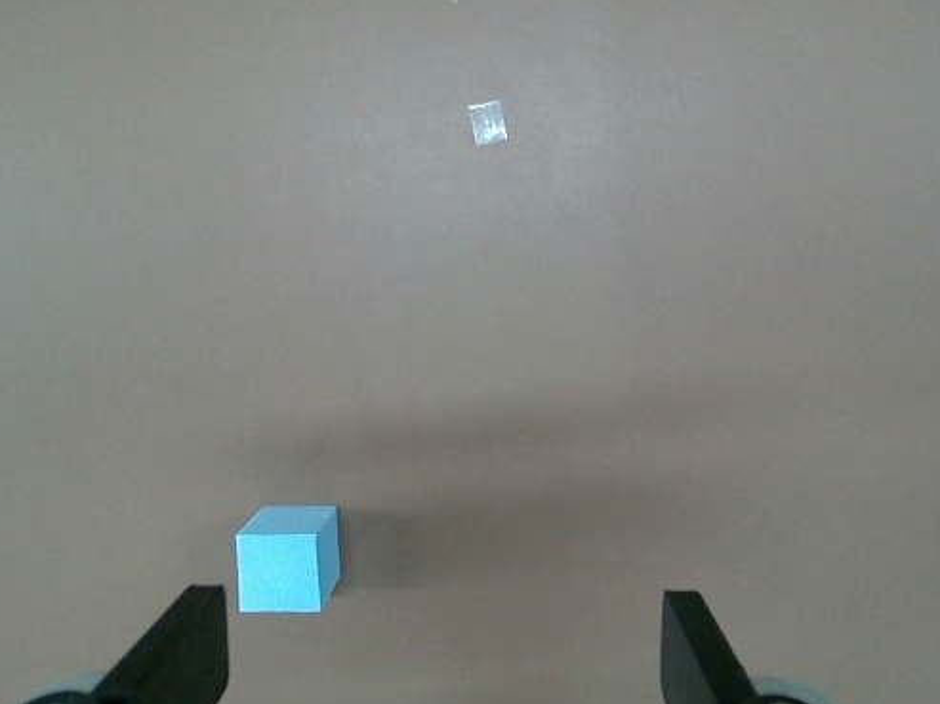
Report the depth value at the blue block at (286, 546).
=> 52.8 cm
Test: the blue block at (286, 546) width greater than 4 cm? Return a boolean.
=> true
